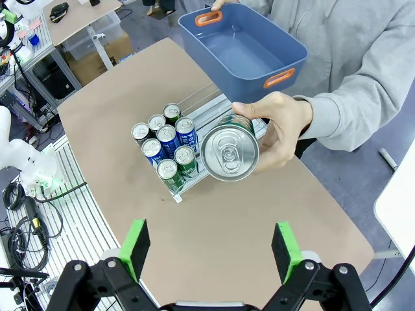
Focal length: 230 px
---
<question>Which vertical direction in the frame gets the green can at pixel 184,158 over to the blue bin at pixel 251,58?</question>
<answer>up</answer>
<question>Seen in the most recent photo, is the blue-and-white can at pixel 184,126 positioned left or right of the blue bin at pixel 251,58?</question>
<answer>left</answer>
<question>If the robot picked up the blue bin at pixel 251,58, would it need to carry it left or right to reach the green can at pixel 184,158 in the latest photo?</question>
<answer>left</answer>
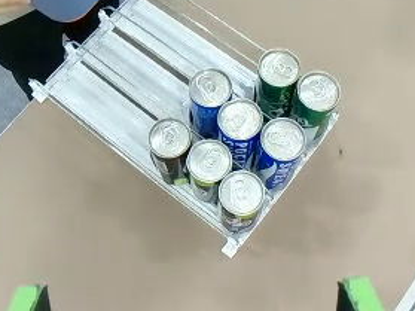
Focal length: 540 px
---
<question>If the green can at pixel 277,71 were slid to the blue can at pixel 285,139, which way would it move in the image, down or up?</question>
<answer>down</answer>
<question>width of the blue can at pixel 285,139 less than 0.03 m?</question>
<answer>No.</answer>
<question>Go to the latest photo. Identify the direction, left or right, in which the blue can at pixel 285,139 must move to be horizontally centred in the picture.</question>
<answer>left</answer>
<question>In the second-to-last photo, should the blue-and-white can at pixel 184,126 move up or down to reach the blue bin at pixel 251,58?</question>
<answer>up</answer>
